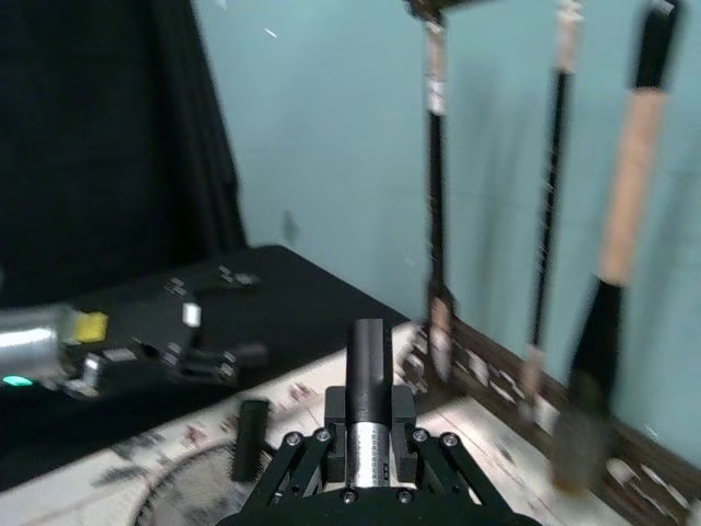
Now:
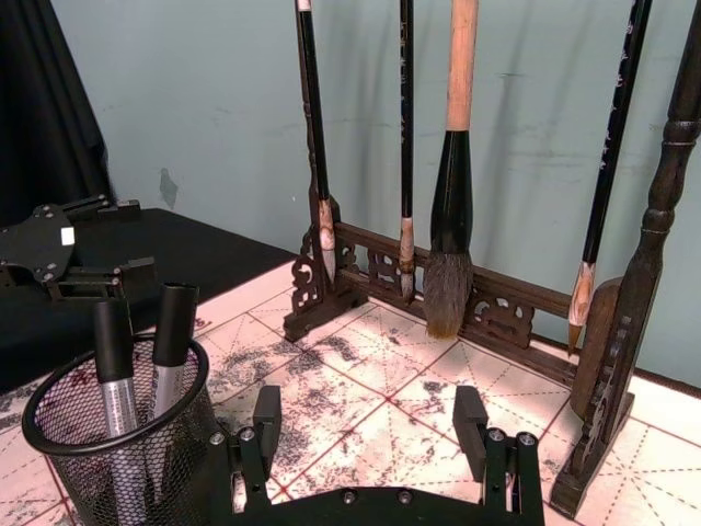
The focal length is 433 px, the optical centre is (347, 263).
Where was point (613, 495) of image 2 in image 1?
out of view
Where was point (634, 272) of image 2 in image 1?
out of view
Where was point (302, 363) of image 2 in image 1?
hidden
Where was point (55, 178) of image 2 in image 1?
[196, 210]
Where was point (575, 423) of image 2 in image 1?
out of view
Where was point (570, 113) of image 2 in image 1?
out of view
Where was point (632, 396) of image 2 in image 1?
out of view
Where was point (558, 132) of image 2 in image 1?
out of view
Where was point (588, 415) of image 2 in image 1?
out of view
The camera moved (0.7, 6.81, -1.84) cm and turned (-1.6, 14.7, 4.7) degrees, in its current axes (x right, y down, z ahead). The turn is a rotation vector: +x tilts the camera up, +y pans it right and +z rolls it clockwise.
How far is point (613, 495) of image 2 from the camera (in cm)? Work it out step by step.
Match in image 1: out of view, so can't triangulate
Depth by eye ~ 25.2 cm
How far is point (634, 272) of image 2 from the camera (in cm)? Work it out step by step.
Match in image 1: out of view, so can't triangulate
Depth by eye ~ 21.4 cm
